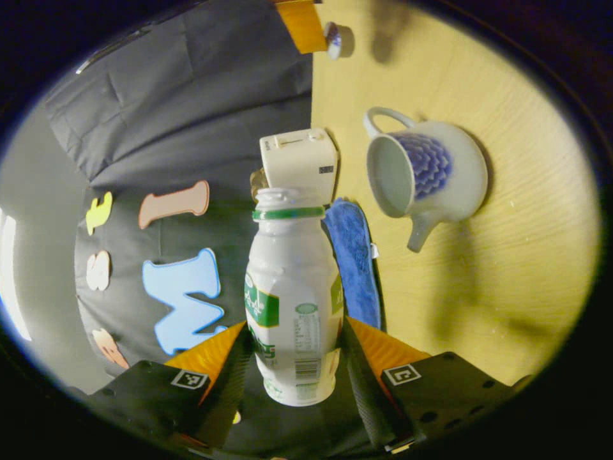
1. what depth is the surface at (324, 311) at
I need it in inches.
It's roughly 3.7 in from the lens.
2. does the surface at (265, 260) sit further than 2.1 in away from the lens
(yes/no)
Yes
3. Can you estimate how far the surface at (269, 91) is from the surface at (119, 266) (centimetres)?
Roughly 96.9 cm.
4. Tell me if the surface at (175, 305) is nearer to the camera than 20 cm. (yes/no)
No
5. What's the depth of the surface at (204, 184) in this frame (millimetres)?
Approximately 629 mm.
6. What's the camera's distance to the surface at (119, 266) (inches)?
Somewhere near 21.5 in.
